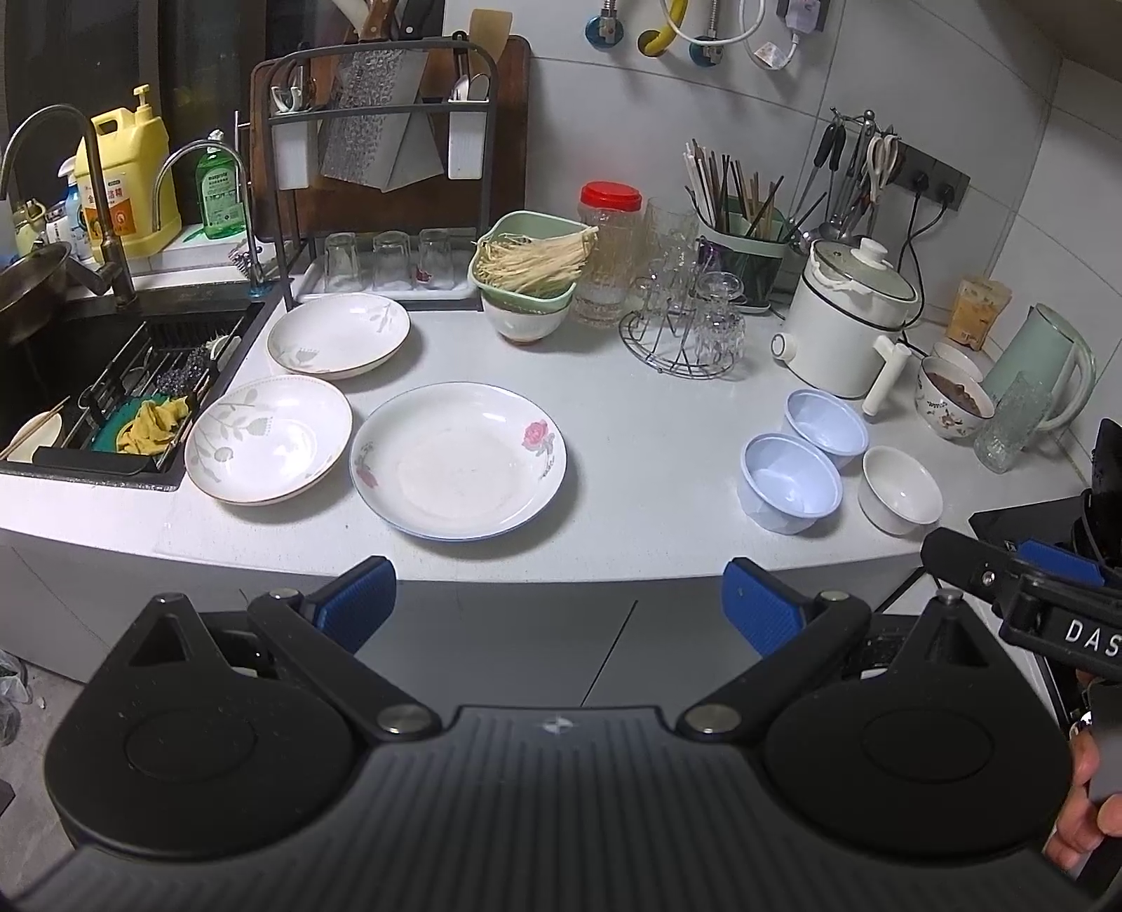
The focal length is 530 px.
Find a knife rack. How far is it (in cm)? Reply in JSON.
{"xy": [465, 143], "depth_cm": 56.9}
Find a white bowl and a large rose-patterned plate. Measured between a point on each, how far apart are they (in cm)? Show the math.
White bowl: at (902, 490), depth ≈ 55.2 cm
Large rose-patterned plate: at (460, 460), depth ≈ 51.5 cm
Gap in the image plane ≈ 52.4 cm
Depth gap = 55.2 − 51.5 = 3.7 cm
Distance = √(gap in the image plane² + depth gap²) = √(52.4² + 3.7²) = 52.5 cm
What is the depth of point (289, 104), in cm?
48.9
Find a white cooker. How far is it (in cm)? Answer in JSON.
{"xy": [846, 330], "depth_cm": 62.5}
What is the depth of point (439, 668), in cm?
54.8
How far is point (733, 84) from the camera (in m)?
0.66
